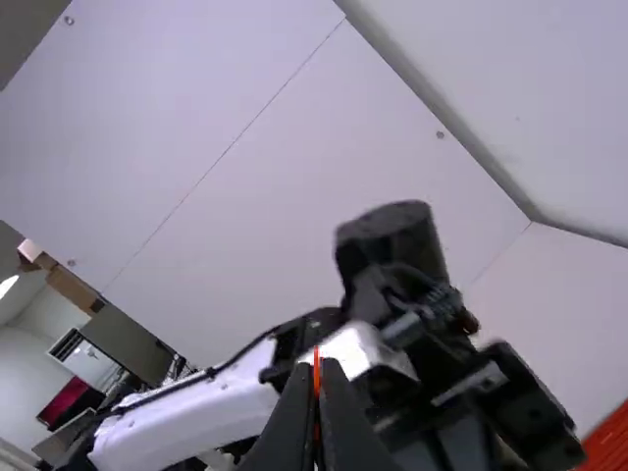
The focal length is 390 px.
Judging by eye, pixel (x=468, y=331) is 24.3 centimetres from the camera.
The z-distance from the camera to pixel (x=16, y=373) is 473.0 centimetres.
distance from pixel (x=468, y=331) to pixel (x=435, y=343) is roughly 6.5 centimetres
A straight line from pixel (x=596, y=412) to pixel (x=584, y=179) would be 35.4 centimetres long.
From the viewpoint of this photo, pixel (x=435, y=343) is 19.1 centimetres away.
Pixel (x=177, y=343) lies at roughly 87.1 centimetres from the camera.
The Euclidean distance from pixel (x=177, y=343) to pixel (x=16, y=373) measures 533.4 centimetres.
